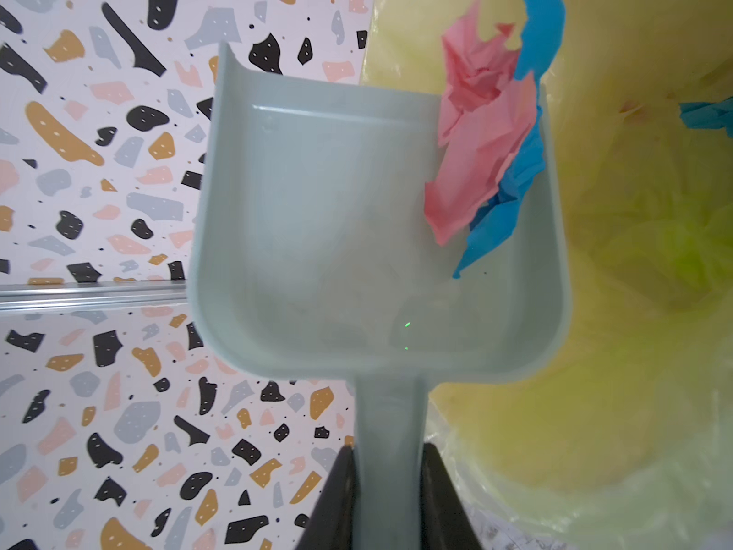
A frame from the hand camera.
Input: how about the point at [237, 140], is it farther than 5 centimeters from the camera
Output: yes
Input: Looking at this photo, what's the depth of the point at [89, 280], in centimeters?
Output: Around 54.3 centimeters.
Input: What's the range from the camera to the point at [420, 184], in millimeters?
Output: The point at [420, 184] sits about 130 millimeters away.
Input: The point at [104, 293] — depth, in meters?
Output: 0.554 meters.
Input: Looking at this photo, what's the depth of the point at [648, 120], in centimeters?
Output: It's roughly 25.3 centimeters from the lens.
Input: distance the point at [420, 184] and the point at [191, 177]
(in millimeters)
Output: Best guess: 453 millimeters.
